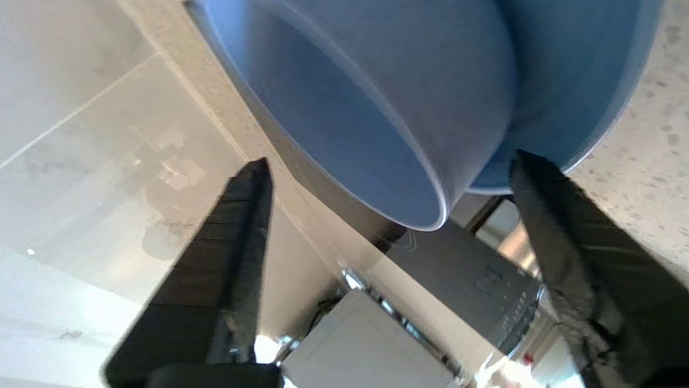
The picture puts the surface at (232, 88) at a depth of 50.3 cm.
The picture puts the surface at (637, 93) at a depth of 10.3 cm.
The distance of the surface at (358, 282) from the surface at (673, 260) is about 96.8 cm.
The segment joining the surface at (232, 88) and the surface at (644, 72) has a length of 47.2 cm.
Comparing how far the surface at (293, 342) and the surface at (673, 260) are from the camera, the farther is the surface at (293, 342).
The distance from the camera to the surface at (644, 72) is 9.8 cm.
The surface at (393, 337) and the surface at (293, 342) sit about 28.1 cm from each other.
